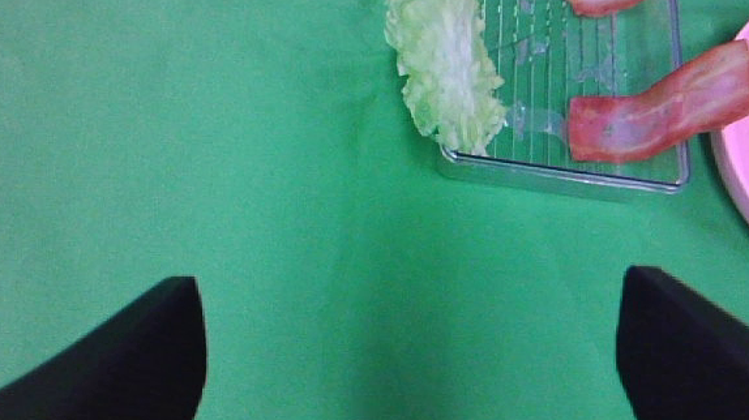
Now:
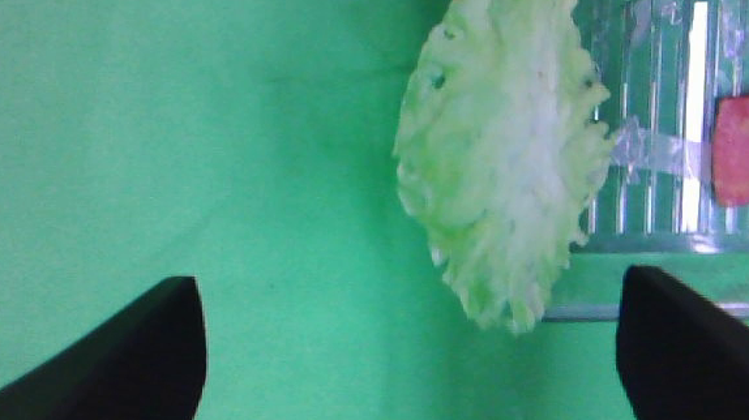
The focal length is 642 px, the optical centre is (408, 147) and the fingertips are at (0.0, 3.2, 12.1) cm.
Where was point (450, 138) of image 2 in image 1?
[414, 17]
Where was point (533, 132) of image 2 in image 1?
[457, 49]
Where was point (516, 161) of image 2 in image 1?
[447, 55]
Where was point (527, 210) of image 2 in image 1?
[452, 88]
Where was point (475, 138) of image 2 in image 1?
[426, 27]
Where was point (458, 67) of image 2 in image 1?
out of view
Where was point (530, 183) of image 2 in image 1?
[454, 74]
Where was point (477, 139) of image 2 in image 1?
[426, 27]
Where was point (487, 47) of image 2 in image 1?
out of view
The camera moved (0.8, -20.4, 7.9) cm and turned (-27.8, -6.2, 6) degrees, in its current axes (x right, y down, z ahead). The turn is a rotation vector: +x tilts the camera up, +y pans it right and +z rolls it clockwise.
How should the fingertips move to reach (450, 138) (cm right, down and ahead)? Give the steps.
In image 1: (414, 17)
Lens distortion: small
Without the rotation = (414, 17) rotated by (27.8, 6.2, -6) degrees = (459, -384)
Shift in y = -384 - 138 = -522 px
Pixels from centre = -384 - 147 = -531 px
Depth = (focal length * move down - pixels from centre * move ahead) / shift = (642 * (-20.4) - (-531) * 7.9) / (-522) = (-13096.8 - (-4194.9)) / (-522) = -8901.9 / (-522) = 17.1 cm
Right of the camera = (x - centre x) * depth / focal length = (450 - 408) * 17.1 / 642 = 1.1 cm
Down from the camera = (y - centre y) * depth / focal length = (138 - 147) * 17.1 / 642 = -0.2 cm
Offset = (right, down, depth) - fingertips = (1.1, -0.2, 17.1) - (0.0, 3.2, 12.1) = (1.1, -3.4, 5.0) cm
Between the fingers? no
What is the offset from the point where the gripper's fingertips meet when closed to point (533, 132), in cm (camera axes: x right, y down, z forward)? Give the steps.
In image 1: (457, 49)
Lens distortion: small
Without the rotation = (457, 49) rotated by (27.8, 6.2, -6) degrees = (516, -343)
Shift in y = -343 - 132 = -475 px
Pixels from centre = -343 - 147 = -490 px
Depth = (focal length * move down - pixels from centre * move ahead) / shift = (642 * (-20.4) - (-490) * 7.9) / (-475) = (-13096.8 - (-3871)) / (-475) = -9225.8 / (-475) = 19.4 cm
Right of the camera = (x - centre x) * depth / focal length = (533 - 408) * 19.4 / 642 = 3.8 cm
Down from the camera = (y - centre y) * depth / focal length = (132 - 147) * 19.4 / 642 = -0.5 cm
Offset = (right, down, depth) - fingertips = (3.8, -0.5, 19.4) - (0.0, 3.2, 12.1) = (3.8, -3.7, 7.3) cm
Between the fingers? no
